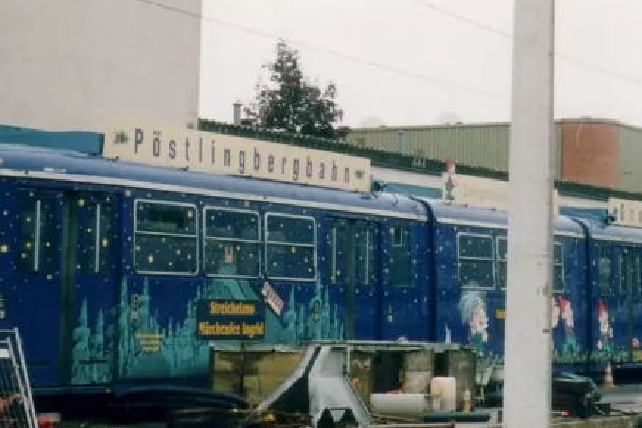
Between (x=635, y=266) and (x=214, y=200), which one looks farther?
(x=635, y=266)

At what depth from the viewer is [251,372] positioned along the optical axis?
14.3 meters

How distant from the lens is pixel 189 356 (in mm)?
14687

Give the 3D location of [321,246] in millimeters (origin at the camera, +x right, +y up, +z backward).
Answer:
(18, -456, -16631)

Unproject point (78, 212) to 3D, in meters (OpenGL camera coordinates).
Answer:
(-2.75, 0.02, -13.82)

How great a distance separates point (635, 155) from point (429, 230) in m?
26.4

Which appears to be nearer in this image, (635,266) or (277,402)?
(277,402)

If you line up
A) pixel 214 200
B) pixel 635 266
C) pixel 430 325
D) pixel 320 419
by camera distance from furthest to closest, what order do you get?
pixel 635 266 > pixel 430 325 > pixel 214 200 > pixel 320 419

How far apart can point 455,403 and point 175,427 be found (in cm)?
425

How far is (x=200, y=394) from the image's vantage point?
13.6 m

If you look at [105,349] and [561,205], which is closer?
[105,349]

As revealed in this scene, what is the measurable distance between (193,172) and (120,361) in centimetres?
265

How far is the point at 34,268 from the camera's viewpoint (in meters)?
13.4

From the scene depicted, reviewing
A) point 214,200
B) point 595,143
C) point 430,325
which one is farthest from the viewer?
point 595,143

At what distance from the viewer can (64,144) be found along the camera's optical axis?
1543 centimetres

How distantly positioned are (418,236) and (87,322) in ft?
21.3

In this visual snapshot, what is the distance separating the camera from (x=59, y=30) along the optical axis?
22487 millimetres

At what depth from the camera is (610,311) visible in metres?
23.6

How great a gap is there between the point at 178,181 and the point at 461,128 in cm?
2951

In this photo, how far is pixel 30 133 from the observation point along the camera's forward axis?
1614 cm

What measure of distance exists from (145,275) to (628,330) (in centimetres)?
1302

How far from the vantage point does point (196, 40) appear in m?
25.2

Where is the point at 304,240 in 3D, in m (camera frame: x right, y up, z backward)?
(-0.23, -0.37, -16.36)
